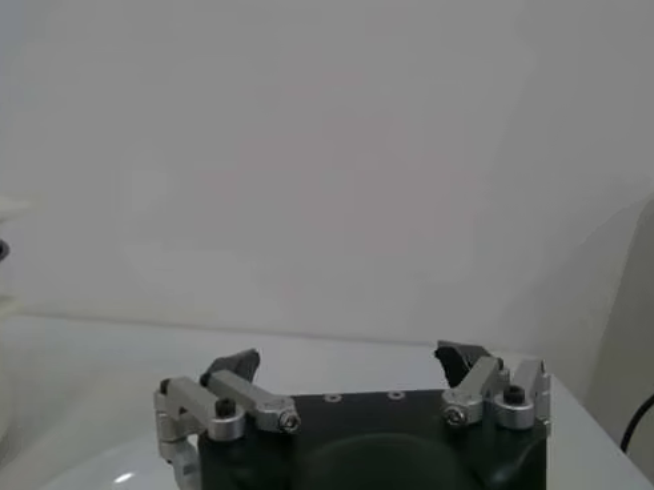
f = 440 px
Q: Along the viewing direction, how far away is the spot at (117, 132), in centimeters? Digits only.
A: 52.2
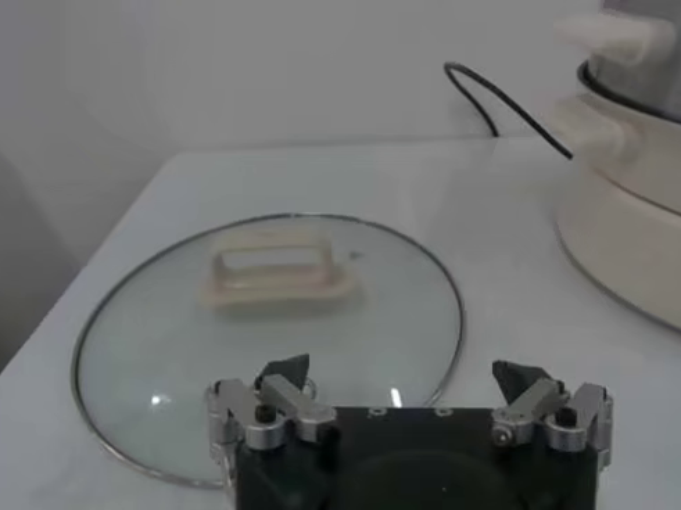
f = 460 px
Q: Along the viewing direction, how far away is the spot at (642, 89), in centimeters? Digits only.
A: 27.3
